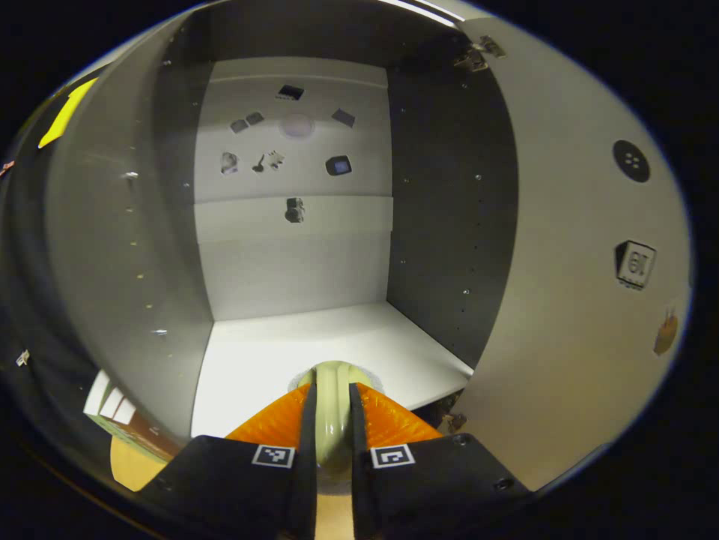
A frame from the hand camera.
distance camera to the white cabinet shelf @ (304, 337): 36 cm
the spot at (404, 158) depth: 39 cm
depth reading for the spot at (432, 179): 33 cm
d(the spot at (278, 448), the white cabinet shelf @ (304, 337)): 31 cm
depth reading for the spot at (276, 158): 35 cm
